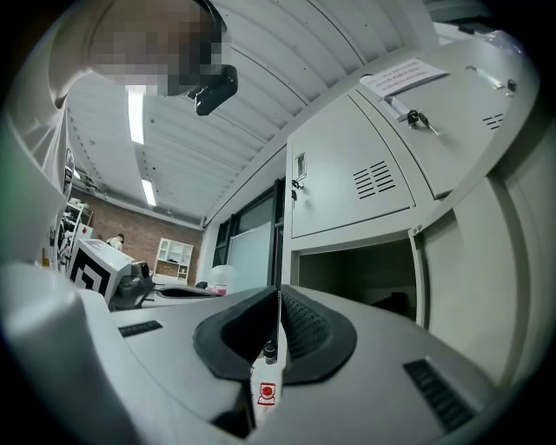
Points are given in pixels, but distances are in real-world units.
Input: Between the spot at pixel <253, 157> and the spot at pixel <244, 122>, what's the distance?
Output: 0.56 m
Input: In terms of distance from the camera, does the spot at pixel <218, 282> exceed the spot at pixel <218, 193>? Answer yes or no.
Output: no
Input: please estimate depth for the spot at pixel <227, 261>
Output: 2.66 m
Input: how far the spot at pixel <274, 188> from the spot at pixel <227, 261>
Output: 1.87 m
Input: distance between the spot at pixel <218, 282> and the spot at pixel <297, 138>?
Output: 1.32 m
Input: Of the spot at pixel <253, 157> and the spot at pixel <244, 122>, which lies nearer to the camera?
Output: the spot at pixel <244, 122>
Input: Depth estimate for the spot at pixel <274, 188>, please.
Output: 1.85 m
Input: Can you tell how far the spot at pixel <297, 138> is from the camera?
Output: 0.44 m
